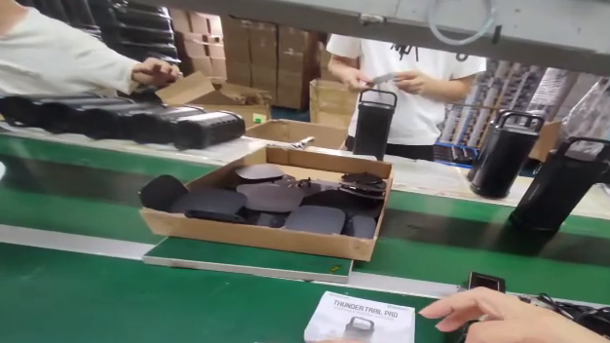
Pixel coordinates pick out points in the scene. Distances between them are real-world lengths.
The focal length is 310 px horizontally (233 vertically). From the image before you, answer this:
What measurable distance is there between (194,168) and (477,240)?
2.731 feet

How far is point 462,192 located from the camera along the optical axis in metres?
0.80

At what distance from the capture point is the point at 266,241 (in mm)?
457

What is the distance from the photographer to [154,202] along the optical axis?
0.54 m

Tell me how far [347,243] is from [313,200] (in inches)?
5.86

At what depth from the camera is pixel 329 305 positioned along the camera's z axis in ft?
1.18

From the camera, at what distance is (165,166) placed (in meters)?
0.95

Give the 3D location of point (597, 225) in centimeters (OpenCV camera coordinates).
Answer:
(76.9, 16.8, 62.8)

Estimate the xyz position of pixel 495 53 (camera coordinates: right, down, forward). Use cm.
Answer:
(34.5, -28.5, 56.3)

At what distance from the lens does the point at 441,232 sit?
864mm

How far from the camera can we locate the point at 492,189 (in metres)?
0.75

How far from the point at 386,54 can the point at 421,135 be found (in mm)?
315

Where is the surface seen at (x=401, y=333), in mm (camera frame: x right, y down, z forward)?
(108, 253, 306)

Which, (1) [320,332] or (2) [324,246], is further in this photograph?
(2) [324,246]

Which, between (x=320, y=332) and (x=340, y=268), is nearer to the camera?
(x=320, y=332)

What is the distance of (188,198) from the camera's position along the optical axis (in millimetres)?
563

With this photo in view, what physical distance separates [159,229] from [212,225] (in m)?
0.09

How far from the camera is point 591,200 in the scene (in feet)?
2.52

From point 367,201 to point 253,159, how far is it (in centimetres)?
37.7

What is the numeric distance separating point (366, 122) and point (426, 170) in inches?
11.01
